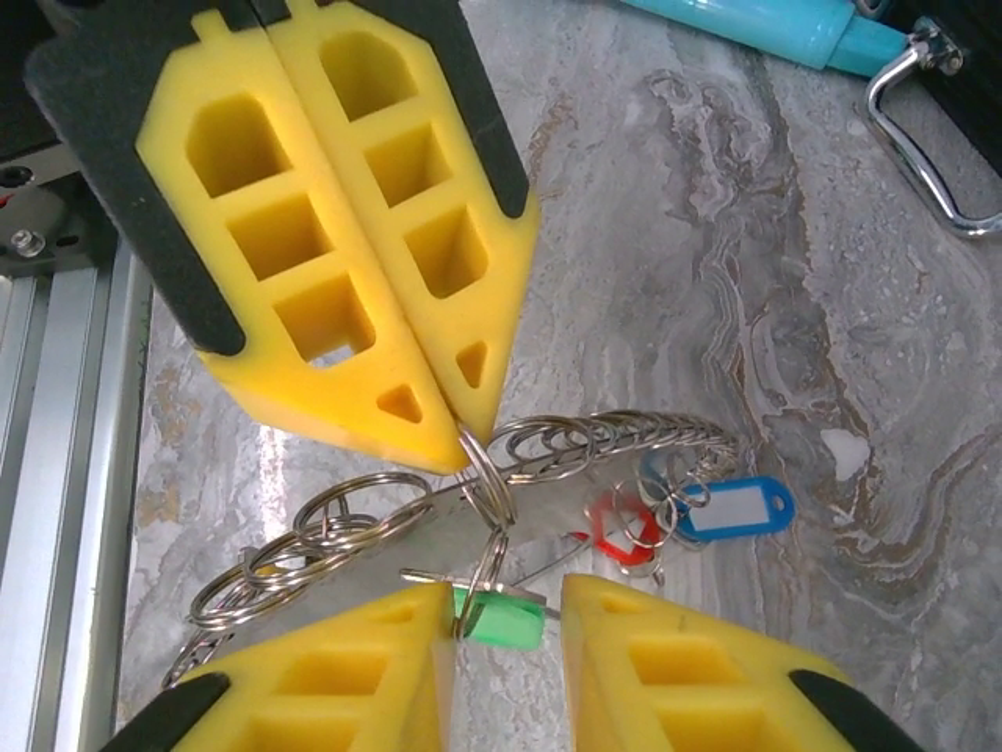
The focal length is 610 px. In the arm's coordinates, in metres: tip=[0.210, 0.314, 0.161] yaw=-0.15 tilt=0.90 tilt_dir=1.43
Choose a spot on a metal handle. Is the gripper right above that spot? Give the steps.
Metal handle: at (930, 50)
Where the gripper would land: (512, 647)
Error right in the image ≈ 0.209 m
Error up in the image ≈ 0.261 m
Image right, in the arm's axes = (cos(yaw), sin(yaw)) = (cos(-0.15), sin(-0.15)) = (0.989, -0.149)
Image up, in the arm's axes = (-sin(yaw), cos(yaw)) = (0.149, 0.989)
Move = error right · image right + error up · image up = 0.209 · (0.989, -0.149) + 0.261 · (0.149, 0.989) = (0.246, 0.227) m
New position = tip + move = (0.210, 0.314) + (0.246, 0.227) = (0.456, 0.541) m
Length of the move = √(0.246² + 0.227²) = 0.335 m
Lined up (within 0.02 m)? 0.335 ≥ 0.02, so no
